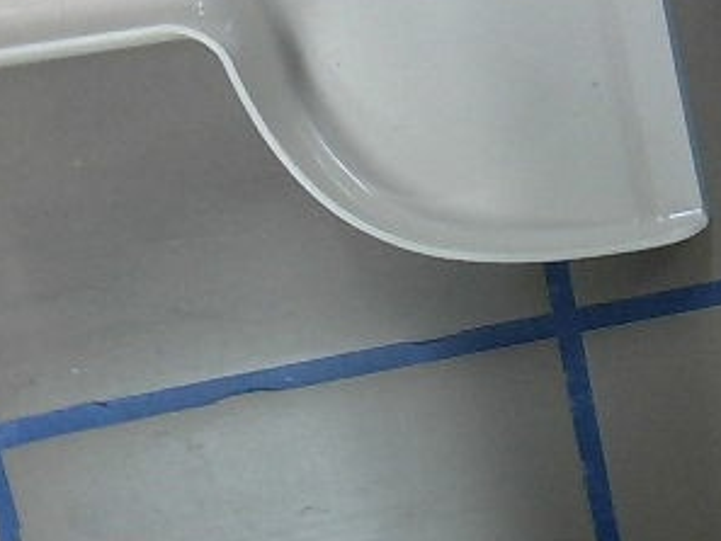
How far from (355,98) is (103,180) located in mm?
103

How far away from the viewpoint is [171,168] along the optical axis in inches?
17.95

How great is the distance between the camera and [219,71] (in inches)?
17.86

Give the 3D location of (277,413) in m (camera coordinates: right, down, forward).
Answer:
(-0.033, 0.057, 0.456)

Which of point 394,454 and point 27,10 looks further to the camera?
point 394,454

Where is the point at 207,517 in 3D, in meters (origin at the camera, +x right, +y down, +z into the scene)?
(-0.062, 0.100, 0.459)

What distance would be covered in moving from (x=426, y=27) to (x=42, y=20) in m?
0.140

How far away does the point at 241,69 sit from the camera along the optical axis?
40.2cm

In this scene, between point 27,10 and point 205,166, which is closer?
point 27,10

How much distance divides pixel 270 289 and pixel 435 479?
0.329 feet

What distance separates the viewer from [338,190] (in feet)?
1.411

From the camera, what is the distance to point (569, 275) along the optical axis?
17.64 inches

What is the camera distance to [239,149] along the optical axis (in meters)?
0.454

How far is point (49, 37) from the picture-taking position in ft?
1.279

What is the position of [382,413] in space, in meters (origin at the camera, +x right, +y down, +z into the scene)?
(0.009, 0.057, 0.453)

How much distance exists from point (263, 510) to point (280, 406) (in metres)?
0.043

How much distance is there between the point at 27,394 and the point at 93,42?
0.492ft

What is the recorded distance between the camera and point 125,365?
18.07 inches

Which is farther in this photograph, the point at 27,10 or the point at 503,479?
the point at 503,479

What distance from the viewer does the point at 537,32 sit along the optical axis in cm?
44.2

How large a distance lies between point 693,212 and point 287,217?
0.520 feet
